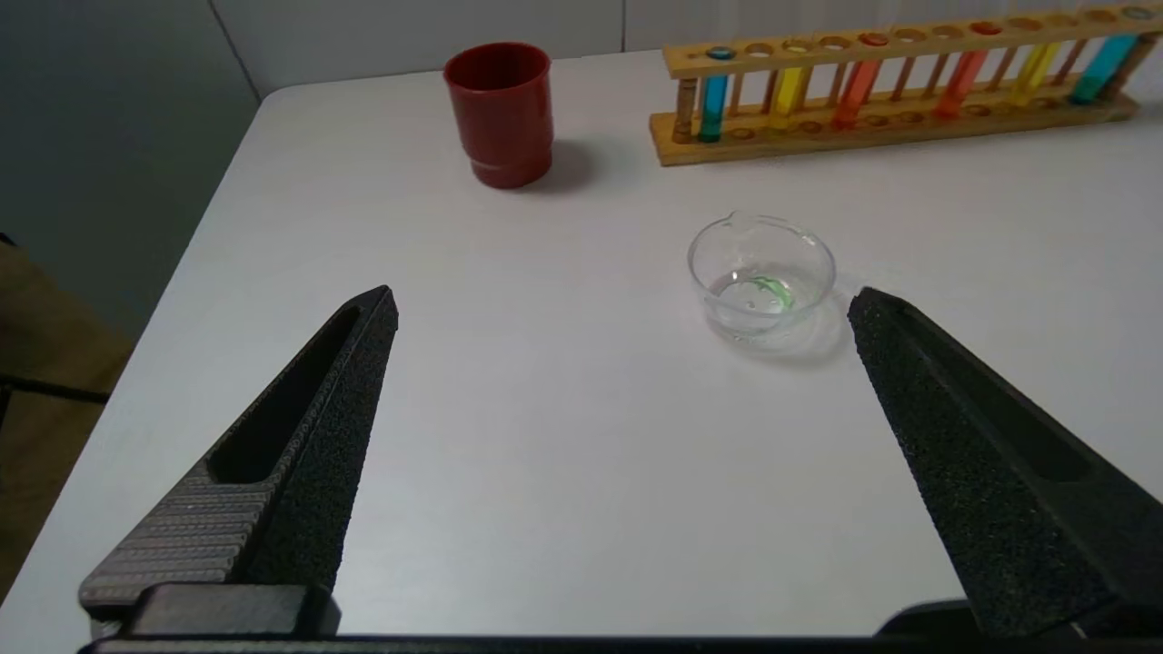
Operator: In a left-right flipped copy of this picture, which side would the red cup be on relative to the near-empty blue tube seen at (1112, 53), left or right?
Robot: right
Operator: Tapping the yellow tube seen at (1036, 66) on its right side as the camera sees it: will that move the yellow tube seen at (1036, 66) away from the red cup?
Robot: no
